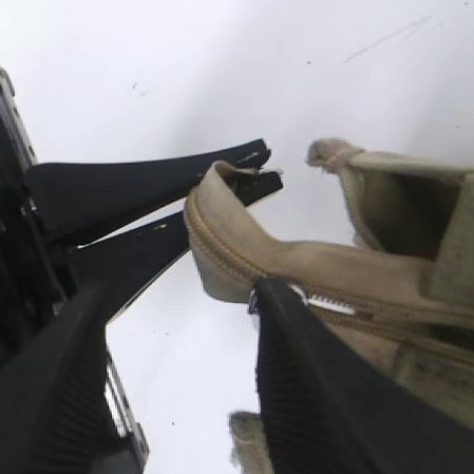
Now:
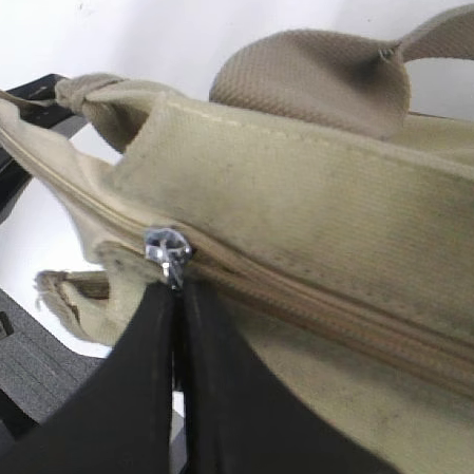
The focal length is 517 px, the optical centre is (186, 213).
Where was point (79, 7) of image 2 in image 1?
[132, 80]
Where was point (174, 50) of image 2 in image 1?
[240, 133]
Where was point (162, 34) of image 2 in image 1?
[226, 116]
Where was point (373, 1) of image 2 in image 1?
[464, 108]
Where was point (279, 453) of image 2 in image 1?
on the gripper
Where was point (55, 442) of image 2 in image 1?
on the gripper
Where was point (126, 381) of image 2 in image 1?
on the gripper
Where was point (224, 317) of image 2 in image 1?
on the gripper
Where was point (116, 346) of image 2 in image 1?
on the gripper
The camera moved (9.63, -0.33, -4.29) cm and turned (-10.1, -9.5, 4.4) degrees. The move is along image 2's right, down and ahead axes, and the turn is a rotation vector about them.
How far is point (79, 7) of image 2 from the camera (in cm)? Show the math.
In image 1: (132, 80)
Lens distortion: small
Corrected for the turn = (132, 80) rotated by (10.1, 9.5, -4.4) degrees = (203, -20)
Disparity in x = 203 - 79 = 124 px
Pixels from centre = 203 - 186 = 17 px
Depth = (focal length × move right - pixels from centre × move ahead) / disparity = (517 × 9.63 - 17 × (-4.29)) / 124 = (4978.71 - (-72.93)) / 124 = 5051.64 / 124 = 40.7 cm
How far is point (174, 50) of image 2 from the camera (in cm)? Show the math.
In image 1: (240, 133)
Lens distortion: small
Corrected for the turn = (240, 133) rotated by (10.1, 9.5, -4.4) degrees = (323, 24)
Disparity in x = 323 - 174 = 149 px
Pixels from centre = 323 - 186 = 137 px
Depth = (focal length × move right - pixels from centre × move ahead) / disparity = (517 × 9.63 - 137 × (-4.29)) / 149 = (4978.71 - (-587.73)) / 149 = 5566.44 / 149 = 37.4 cm
